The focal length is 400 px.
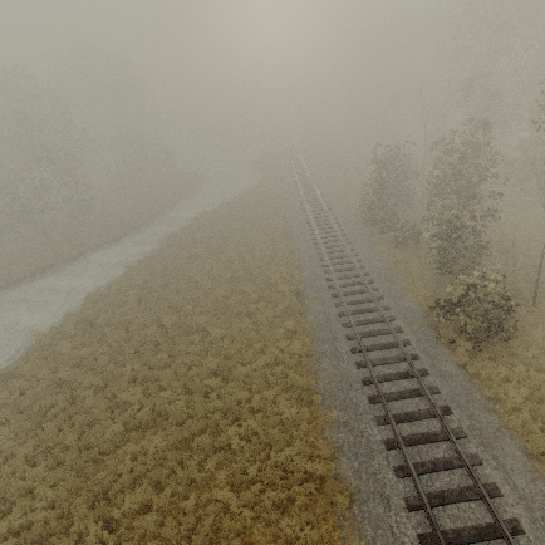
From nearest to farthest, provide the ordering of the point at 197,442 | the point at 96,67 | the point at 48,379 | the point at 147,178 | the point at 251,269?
1. the point at 197,442
2. the point at 48,379
3. the point at 251,269
4. the point at 96,67
5. the point at 147,178

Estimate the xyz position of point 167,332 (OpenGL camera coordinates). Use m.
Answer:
(-5.46, -3.19, -21.45)

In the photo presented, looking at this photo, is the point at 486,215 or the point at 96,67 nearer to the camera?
the point at 486,215

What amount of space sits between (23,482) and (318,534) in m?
9.82

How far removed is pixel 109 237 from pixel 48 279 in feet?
25.5

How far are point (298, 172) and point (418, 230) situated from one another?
2829cm

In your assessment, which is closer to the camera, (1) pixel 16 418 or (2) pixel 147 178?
(1) pixel 16 418

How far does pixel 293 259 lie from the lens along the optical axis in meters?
26.0

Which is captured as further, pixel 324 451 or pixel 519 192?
pixel 519 192

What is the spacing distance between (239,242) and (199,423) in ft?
60.9

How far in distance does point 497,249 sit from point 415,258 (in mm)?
4902

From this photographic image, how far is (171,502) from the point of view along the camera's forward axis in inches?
475

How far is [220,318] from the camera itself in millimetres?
21376

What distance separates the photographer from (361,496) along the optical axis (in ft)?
35.1

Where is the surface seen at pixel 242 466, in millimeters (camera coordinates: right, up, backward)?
(-906, -6208, -12597)

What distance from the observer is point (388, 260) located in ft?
79.6

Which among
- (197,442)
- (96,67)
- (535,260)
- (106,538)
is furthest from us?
(96,67)

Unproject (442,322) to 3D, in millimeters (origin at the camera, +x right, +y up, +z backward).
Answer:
(7046, -2061, -16052)

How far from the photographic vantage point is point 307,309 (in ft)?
67.7

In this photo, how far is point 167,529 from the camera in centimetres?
1069

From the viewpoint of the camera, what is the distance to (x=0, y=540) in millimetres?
11687
